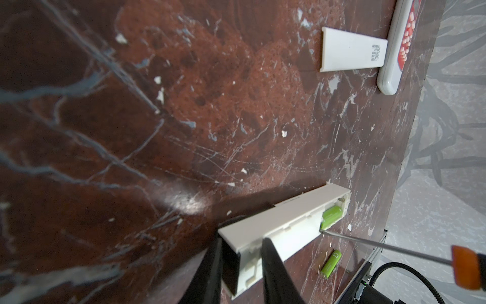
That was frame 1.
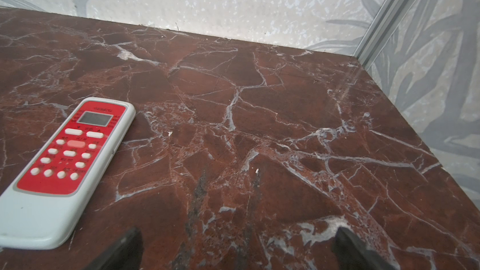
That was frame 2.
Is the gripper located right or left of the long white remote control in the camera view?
Right.
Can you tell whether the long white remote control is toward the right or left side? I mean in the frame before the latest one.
Right.
